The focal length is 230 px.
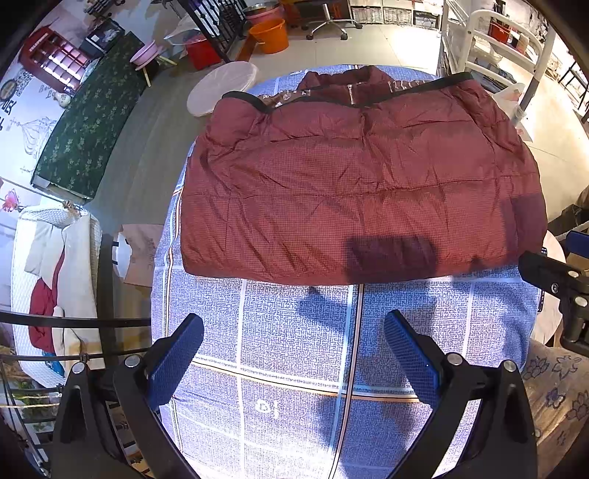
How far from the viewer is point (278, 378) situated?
28.2cm

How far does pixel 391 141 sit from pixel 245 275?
0.23 meters

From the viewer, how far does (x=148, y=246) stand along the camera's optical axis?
0.86 meters

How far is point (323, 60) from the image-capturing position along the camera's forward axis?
3.892 feet

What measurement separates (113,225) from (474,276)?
184.4cm

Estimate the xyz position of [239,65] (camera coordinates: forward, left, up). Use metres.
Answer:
(0.687, 0.223, 0.747)

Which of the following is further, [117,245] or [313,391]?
[117,245]

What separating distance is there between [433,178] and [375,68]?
26.2 cm

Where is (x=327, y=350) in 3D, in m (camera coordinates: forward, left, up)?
(0.274, -0.044, -0.135)

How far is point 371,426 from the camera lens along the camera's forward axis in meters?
0.23

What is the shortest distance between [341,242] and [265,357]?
19.7 centimetres

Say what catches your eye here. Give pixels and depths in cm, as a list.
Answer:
- puffy maroon jacket (353, 184): 22.9 cm
- table (295, 332): 28.9 cm

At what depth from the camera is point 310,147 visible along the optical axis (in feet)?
0.79

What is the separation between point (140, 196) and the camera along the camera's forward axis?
119.1 centimetres

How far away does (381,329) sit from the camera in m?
0.26

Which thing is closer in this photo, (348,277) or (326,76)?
(348,277)

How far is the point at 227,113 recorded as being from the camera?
271mm

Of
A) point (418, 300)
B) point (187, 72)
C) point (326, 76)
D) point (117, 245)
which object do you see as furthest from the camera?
point (187, 72)
